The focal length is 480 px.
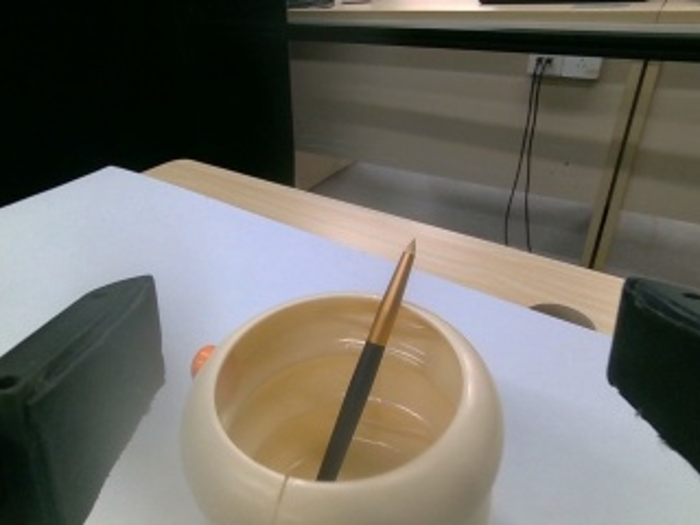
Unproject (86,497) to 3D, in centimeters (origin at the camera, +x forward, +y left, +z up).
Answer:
(6.6, 3.7, -3.3)

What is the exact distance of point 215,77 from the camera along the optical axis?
111.9 cm

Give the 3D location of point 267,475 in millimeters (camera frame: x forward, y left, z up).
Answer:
(122, 21, -55)

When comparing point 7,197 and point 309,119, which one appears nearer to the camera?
point 7,197

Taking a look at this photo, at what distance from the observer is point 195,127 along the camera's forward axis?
110.7 centimetres

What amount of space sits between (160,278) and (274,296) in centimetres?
10.0

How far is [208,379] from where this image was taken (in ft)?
0.491

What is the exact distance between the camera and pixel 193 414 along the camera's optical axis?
0.142 m

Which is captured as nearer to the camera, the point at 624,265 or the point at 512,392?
the point at 512,392

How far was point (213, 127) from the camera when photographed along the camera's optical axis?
45.43 inches

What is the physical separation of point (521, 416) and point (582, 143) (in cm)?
122.6

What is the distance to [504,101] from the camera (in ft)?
4.343

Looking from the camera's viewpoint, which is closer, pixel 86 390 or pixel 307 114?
pixel 86 390

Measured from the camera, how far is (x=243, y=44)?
1166 millimetres

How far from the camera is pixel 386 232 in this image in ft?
1.504

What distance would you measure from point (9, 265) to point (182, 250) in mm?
150

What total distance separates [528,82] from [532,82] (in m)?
0.012

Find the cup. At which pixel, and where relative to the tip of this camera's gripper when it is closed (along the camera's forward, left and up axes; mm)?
(421, 486), offset (6, -11, -50)
